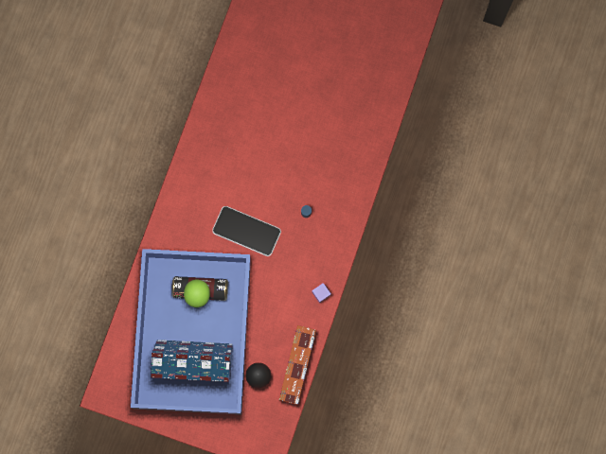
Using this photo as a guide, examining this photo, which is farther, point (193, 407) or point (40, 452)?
point (40, 452)

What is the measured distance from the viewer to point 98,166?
4.174 meters

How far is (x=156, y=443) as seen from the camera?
4026 mm

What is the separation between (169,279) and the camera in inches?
134.50

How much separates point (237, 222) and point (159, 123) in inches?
33.98

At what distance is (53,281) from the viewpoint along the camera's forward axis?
13.484ft

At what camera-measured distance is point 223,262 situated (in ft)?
11.238

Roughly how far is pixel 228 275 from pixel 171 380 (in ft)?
0.953

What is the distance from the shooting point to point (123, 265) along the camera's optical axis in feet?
13.519

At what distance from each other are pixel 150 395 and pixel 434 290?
108.8cm

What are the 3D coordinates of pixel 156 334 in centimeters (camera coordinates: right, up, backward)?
(-35.6, -26.2, -339.1)

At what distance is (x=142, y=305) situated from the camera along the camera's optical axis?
334.3 cm

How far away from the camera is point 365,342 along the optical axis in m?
4.085

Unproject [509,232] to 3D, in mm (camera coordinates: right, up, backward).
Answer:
(616, -16, -4149)

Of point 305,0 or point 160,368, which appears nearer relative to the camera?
point 160,368

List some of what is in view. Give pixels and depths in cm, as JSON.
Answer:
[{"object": "ball", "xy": [258, 375], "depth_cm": 331.6}, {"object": "phone", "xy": [246, 231], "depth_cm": 343.5}]

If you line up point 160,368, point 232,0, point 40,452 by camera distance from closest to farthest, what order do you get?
point 160,368, point 232,0, point 40,452

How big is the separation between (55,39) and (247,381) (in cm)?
145.0
